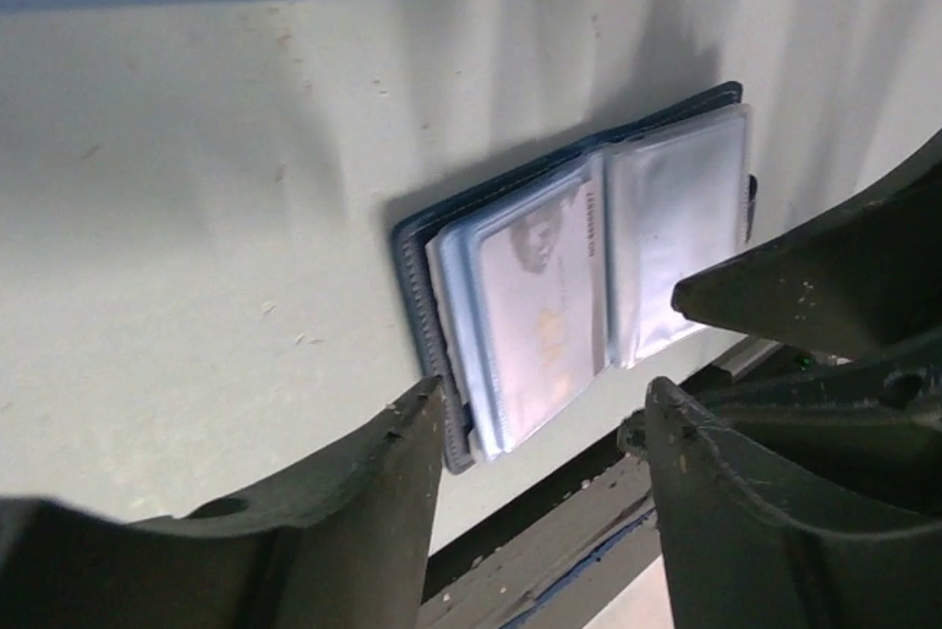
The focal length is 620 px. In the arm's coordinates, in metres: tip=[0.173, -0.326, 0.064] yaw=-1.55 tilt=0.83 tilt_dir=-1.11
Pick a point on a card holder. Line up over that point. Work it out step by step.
Card holder: pixel (426, 224)
Where the gripper would land: (418, 312)
Gap right in the image ≈ 0.008 m
Gap up in the image ≈ 0.025 m
Image right, in the arm's axes = (cos(yaw), sin(yaw)) = (cos(-1.55), sin(-1.55)) = (0.021, -1.000)
Image up, in the arm's axes = (-sin(yaw), cos(yaw)) = (1.000, 0.021)
Move = gap right × image right + gap up × image up = 0.008 × (0.021, -1.000) + 0.025 × (1.000, 0.021) = (0.025, -0.007) m
Goal = tip + move = (0.173, -0.326) + (0.025, -0.007) = (0.198, -0.333) m
Distance to move = √(0.025² + (-0.007)²) = 0.026 m
Lined up before the move (within 0.02 m)? 0.026 ≥ 0.02, so no
